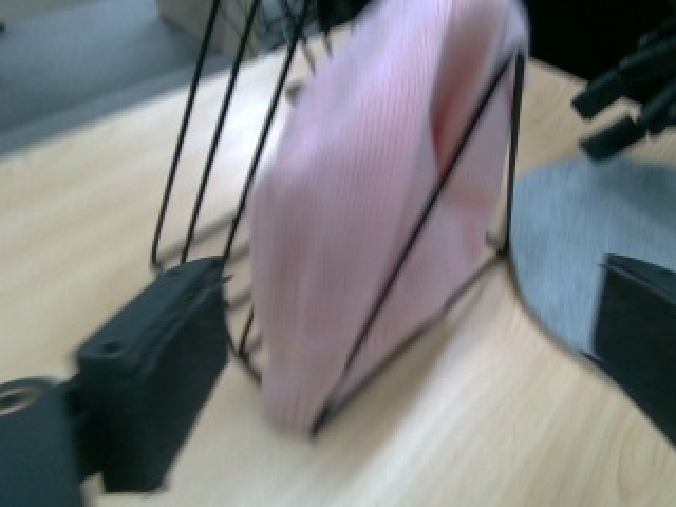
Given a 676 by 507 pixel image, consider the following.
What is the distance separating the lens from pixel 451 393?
25.7 cm

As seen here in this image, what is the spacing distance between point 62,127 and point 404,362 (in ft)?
4.703

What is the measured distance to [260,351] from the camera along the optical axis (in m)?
0.271

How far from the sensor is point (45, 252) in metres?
0.313

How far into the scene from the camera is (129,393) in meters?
0.062

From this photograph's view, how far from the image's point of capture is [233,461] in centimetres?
23.1

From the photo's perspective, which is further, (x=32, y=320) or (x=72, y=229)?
(x=72, y=229)

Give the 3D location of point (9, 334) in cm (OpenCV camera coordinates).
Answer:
(-18.9, 4.7, 27.3)

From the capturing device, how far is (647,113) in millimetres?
317

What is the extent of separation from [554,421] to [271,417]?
156 millimetres

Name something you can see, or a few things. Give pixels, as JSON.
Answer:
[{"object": "pink hat", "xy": [368, 212]}]

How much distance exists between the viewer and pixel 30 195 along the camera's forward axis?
0.348m

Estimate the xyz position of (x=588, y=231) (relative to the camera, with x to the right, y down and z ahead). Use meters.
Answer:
(0.192, -0.017, 0.340)

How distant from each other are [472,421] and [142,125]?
0.358m

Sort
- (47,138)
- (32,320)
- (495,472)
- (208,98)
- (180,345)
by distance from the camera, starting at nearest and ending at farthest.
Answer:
(180,345) < (495,472) < (32,320) < (208,98) < (47,138)

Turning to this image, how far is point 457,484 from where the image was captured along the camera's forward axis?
0.226 meters

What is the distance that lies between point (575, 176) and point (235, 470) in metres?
0.337
